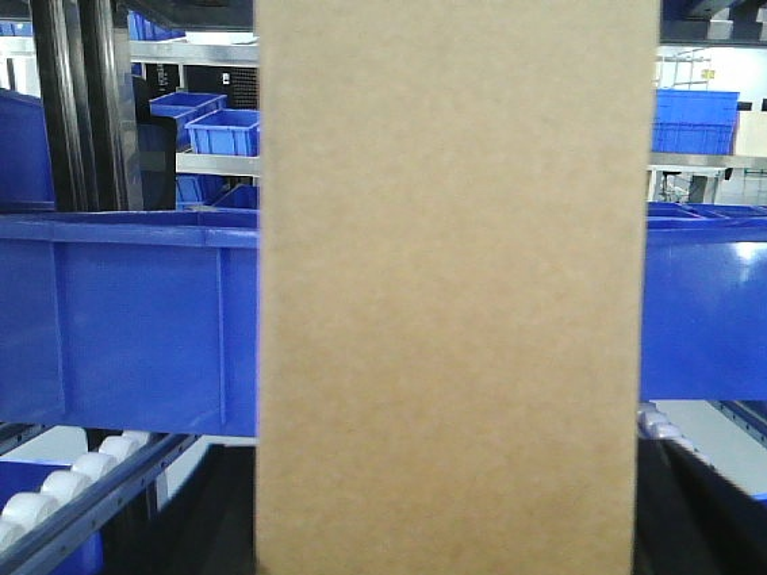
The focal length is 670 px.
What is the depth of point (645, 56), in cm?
8.1
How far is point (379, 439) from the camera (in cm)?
8.5
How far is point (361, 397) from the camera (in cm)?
8.4
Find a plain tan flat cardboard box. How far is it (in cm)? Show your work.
Position in the image: (453, 310)
Edges: (260, 324), (640, 324)
Size in the image = 640 - 260 = 380 px
Real size: about 4.8 cm
Distance = focal length * real size / size in the image = 670 * 4.8 / 380 = 8.5 cm
